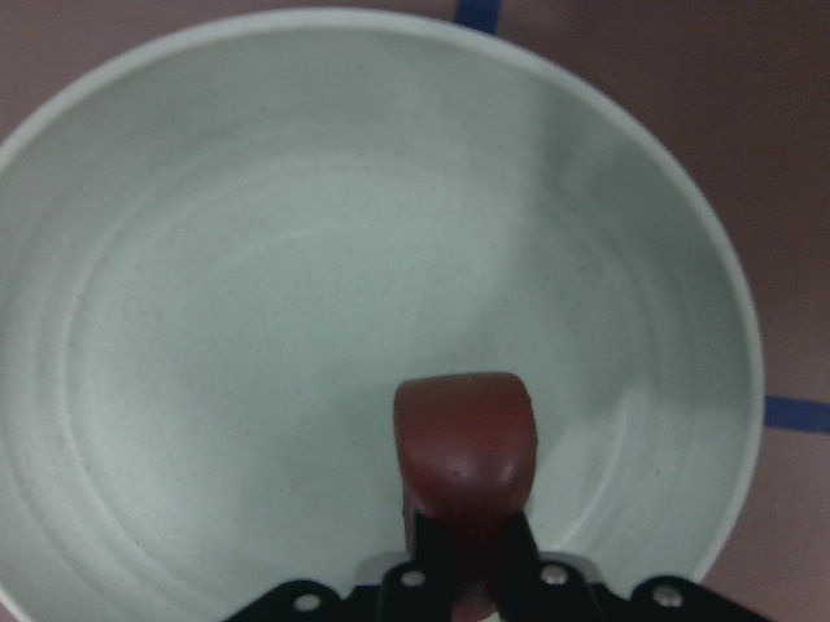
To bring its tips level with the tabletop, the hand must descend 1.9 centimetres.
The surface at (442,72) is 1.9 centimetres above the tabletop.
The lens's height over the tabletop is 14.9 centimetres.
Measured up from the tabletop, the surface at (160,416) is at 0.0 centimetres.
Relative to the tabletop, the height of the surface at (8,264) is 1.7 centimetres.
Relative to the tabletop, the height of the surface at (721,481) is 2.3 centimetres.
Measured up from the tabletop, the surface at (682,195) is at 2.6 centimetres.
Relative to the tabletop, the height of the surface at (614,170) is 1.9 centimetres.
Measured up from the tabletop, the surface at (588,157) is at 1.8 centimetres.
